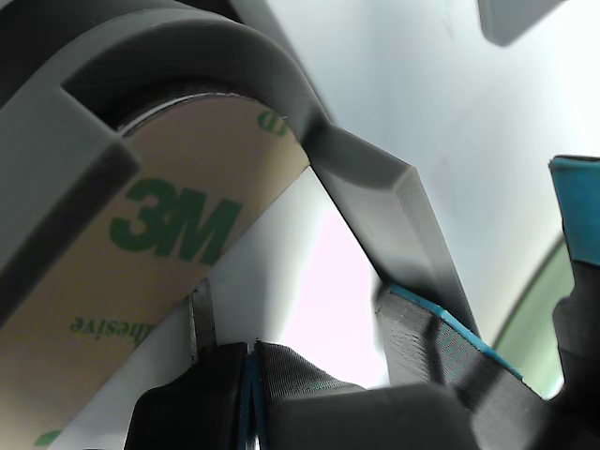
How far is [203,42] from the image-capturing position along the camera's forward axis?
0.310 ft

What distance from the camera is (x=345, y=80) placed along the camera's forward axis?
259 millimetres

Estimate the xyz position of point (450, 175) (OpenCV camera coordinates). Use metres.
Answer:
(0.077, -0.035, 0.348)

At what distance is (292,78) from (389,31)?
168 millimetres

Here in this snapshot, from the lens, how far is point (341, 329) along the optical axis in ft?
0.486

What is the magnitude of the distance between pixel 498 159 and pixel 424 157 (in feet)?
0.255

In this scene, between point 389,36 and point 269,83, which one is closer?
point 269,83

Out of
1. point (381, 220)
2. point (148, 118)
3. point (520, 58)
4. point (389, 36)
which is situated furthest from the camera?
point (520, 58)

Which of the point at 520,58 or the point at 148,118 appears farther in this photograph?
the point at 520,58

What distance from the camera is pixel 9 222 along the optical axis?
7.0 cm

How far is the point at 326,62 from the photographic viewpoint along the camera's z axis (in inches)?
9.76

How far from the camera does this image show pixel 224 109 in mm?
96

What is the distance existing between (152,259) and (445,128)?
251 millimetres

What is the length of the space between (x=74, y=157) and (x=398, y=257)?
78 mm

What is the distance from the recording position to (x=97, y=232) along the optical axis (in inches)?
3.52

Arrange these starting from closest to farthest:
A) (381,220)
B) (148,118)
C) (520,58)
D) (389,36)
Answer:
(148,118) < (381,220) < (389,36) < (520,58)

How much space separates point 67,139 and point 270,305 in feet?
0.206

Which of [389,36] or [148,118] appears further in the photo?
[389,36]

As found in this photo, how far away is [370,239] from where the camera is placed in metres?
0.132

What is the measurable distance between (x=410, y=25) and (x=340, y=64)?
0.042 meters

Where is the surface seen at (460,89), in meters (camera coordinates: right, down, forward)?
(0.077, -0.077, 0.316)

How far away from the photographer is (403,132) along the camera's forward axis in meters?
0.302

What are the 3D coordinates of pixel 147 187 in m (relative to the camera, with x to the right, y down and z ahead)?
(-0.024, -0.008, 0.092)
